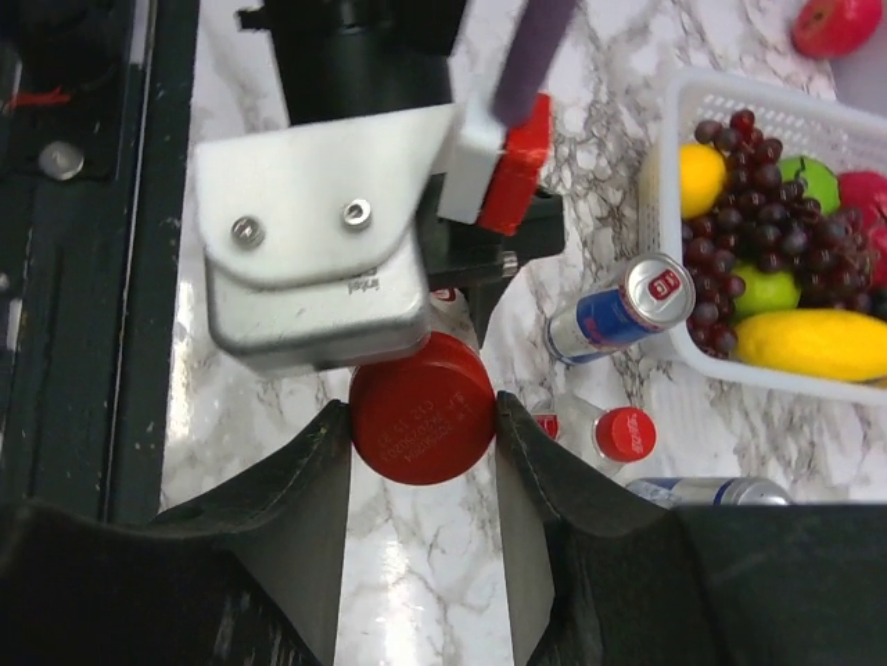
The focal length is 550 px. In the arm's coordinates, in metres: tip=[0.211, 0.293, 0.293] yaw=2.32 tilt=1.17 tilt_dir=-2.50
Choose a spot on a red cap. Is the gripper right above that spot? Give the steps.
Red cap: at (627, 430)
Going straight down, the gripper lands at: (425, 407)
Gap right in the image ≈ 0.136 m
Gap up in the image ≈ 0.009 m (as if seen from straight overhead; perspective puts the point's pixel below the landing spot)
Image right, in the arm's axes = (cos(yaw), sin(yaw)) = (cos(2.32), sin(2.32)) = (-0.681, 0.732)
Image up, in the arm's axes = (-sin(yaw), cos(yaw)) = (-0.732, -0.681)
Move = gap right × image right + gap up × image up = 0.136 × (-0.681, 0.732) + 0.009 × (-0.732, -0.681) = (-0.099, 0.093) m
Target = tip + move = (0.211, 0.293) + (-0.099, 0.093) = (0.112, 0.386) m
Distance to move = √((-0.099)² + 0.093²) = 0.136 m
Lined up (within 0.02 m)? 0.136 ≥ 0.02, so no
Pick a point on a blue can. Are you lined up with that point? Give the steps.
Blue can: at (652, 297)
Going straight down, the gripper lands at: (425, 407)
Gap right in the image ≈ 0.178 m
Gap up in the image ≈ 0.098 m
Image right, in the arm's axes = (cos(yaw), sin(yaw)) = (cos(2.32), sin(2.32)) = (-0.681, 0.732)
Image up, in the arm's axes = (-sin(yaw), cos(yaw)) = (-0.732, -0.681)
Move = gap right × image right + gap up × image up = 0.178 × (-0.681, 0.732) + 0.098 × (-0.732, -0.681) = (-0.193, 0.064) m
Target = tip + move = (0.211, 0.293) + (-0.193, 0.064) = (0.018, 0.357) m
Distance to move = √((-0.193)² + 0.064²) = 0.203 m
Lined up (within 0.02 m)? 0.203 ≥ 0.02, so no
